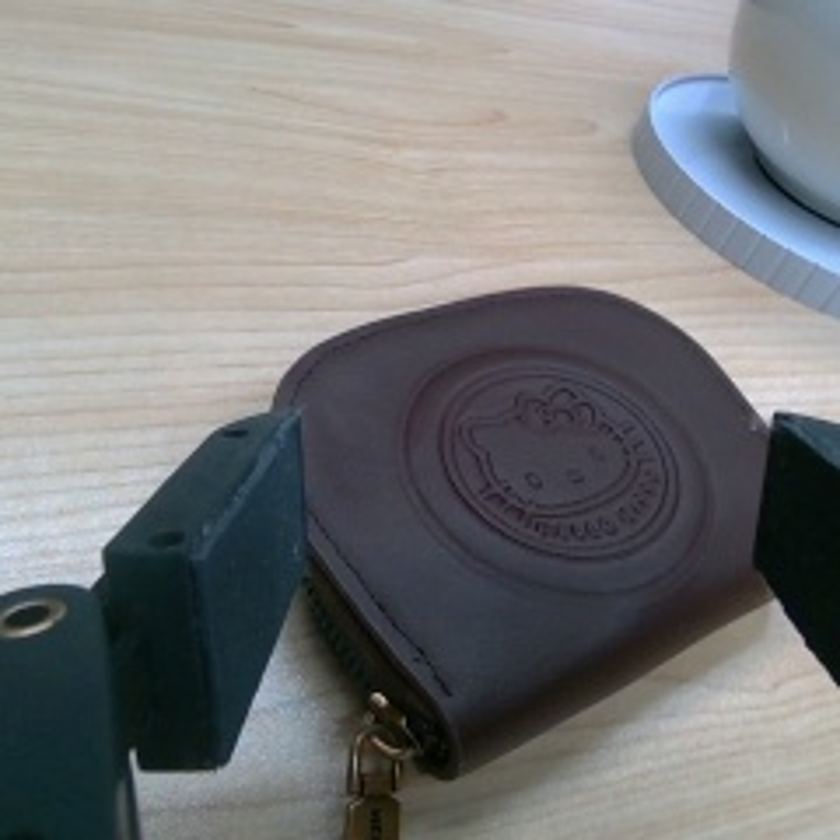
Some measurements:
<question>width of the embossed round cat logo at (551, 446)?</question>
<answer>Roughly 4.6 centimeters.</answer>
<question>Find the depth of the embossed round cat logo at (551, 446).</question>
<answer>Roughly 15.1 centimeters.</answer>
